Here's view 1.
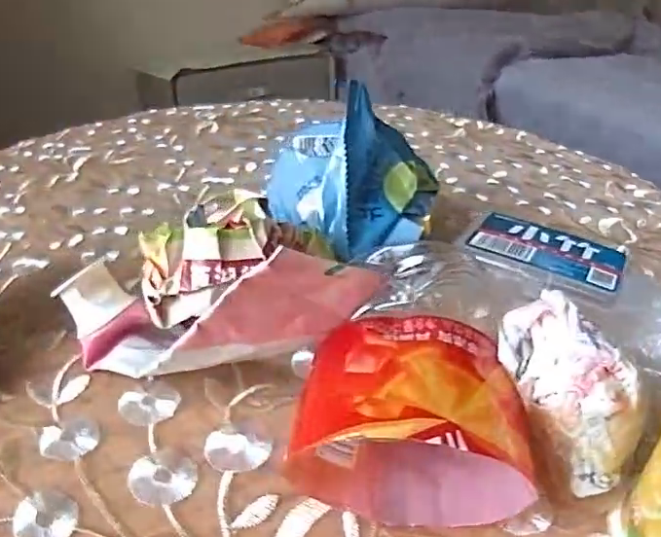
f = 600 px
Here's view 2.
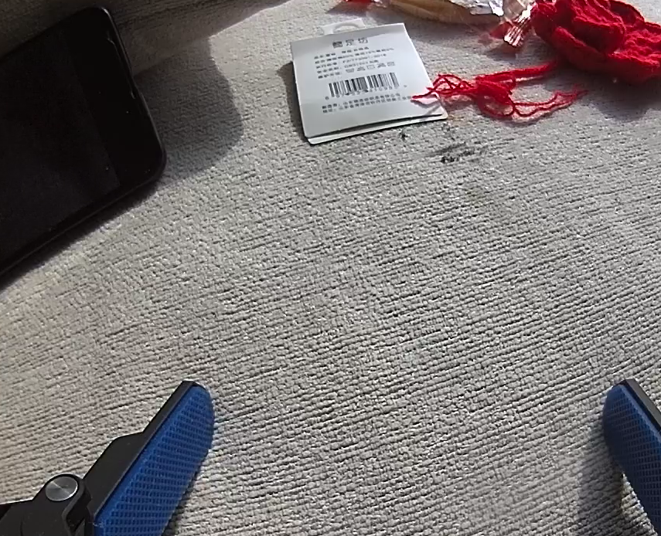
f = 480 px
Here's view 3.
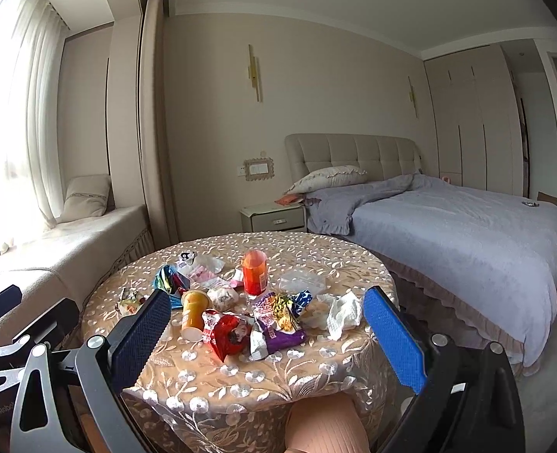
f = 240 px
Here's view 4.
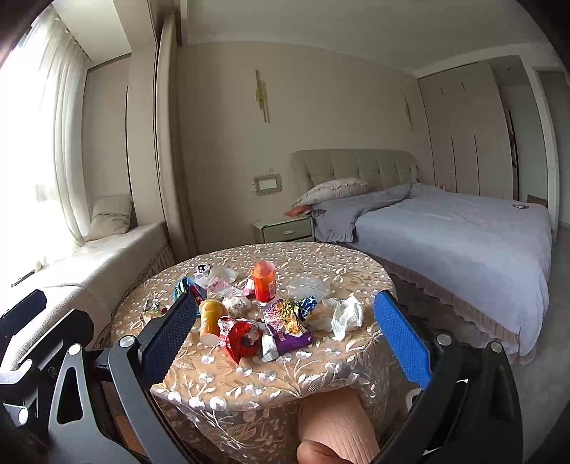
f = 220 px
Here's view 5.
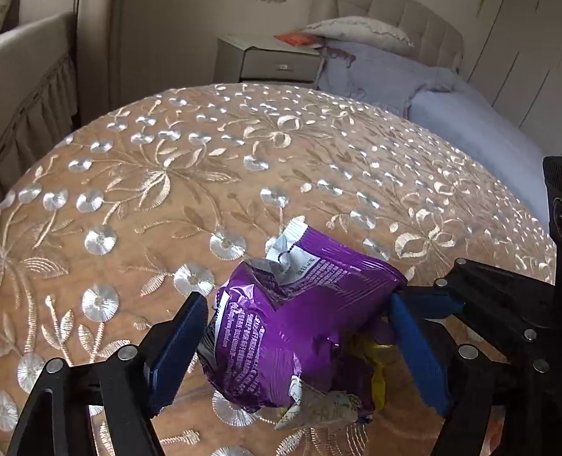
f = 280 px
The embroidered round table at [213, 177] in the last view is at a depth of 8.8 inches.
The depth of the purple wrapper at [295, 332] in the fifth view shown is 3.2 inches.
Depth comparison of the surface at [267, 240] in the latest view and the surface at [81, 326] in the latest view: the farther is the surface at [267, 240] in the latest view.
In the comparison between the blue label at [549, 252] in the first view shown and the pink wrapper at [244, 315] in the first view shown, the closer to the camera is the pink wrapper.
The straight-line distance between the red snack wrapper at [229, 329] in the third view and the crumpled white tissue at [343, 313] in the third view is 6.6 inches.
